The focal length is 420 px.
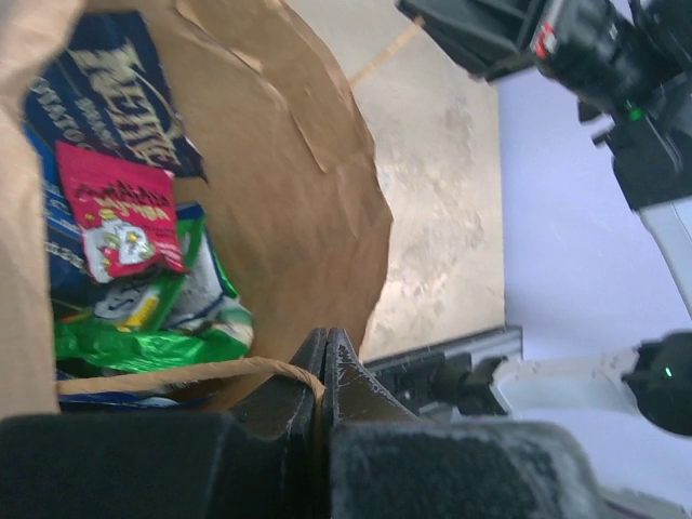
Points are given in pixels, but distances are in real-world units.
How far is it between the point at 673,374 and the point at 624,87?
0.936ft

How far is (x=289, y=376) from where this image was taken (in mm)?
96

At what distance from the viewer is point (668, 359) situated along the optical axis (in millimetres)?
423

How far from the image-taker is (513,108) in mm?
898

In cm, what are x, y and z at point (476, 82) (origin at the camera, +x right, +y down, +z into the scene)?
(24.7, -35.7, 82.6)

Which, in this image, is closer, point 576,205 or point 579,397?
point 579,397

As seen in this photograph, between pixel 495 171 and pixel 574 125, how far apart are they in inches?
6.51

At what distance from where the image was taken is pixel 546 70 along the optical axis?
291 millimetres

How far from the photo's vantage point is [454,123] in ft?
2.560

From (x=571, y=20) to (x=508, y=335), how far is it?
72.9 cm

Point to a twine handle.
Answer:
[216, 371]

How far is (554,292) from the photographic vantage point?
2.812 feet

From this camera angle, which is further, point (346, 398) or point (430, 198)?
point (430, 198)

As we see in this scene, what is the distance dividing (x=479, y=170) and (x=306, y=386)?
2.680 ft

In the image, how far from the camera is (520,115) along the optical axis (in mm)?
887

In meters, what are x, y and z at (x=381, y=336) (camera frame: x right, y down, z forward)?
(0.046, 0.115, 0.660)

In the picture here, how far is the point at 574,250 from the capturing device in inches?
32.29

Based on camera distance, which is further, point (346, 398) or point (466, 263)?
point (466, 263)
